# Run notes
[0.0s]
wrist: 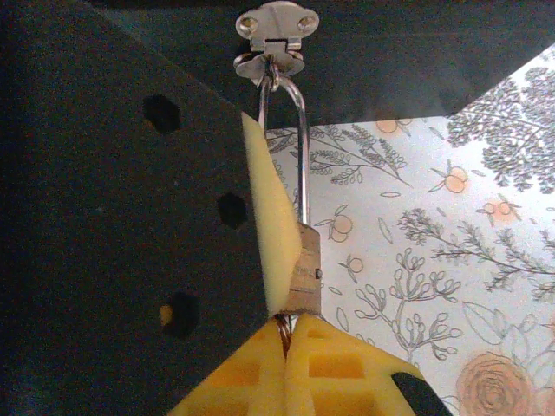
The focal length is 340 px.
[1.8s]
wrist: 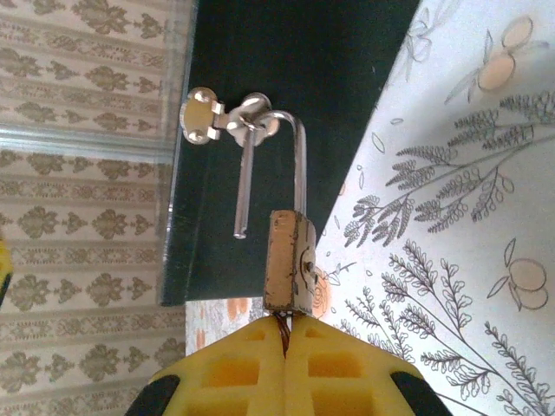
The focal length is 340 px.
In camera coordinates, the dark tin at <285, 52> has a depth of 12.7 centimetres.
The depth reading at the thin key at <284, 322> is 8.7 centimetres.
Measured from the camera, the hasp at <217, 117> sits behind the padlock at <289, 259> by 3.7 centimetres.
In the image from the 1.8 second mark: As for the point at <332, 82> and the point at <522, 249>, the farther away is the point at <332, 82>.
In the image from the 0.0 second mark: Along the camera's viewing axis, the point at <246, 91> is 12.7 centimetres out.
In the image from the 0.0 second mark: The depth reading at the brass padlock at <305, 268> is 9.0 centimetres.
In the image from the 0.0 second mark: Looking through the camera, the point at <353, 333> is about 15.5 centimetres away.
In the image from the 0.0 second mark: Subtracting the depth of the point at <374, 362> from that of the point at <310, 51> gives 4.2 centimetres.
